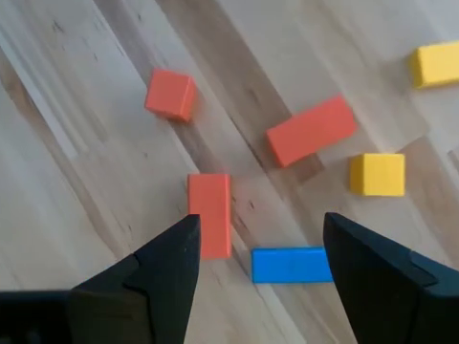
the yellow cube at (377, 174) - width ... 38 mm
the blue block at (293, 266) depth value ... 236 mm
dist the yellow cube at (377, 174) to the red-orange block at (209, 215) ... 123 mm
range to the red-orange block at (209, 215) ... 224 mm
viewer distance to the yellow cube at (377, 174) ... 220 mm
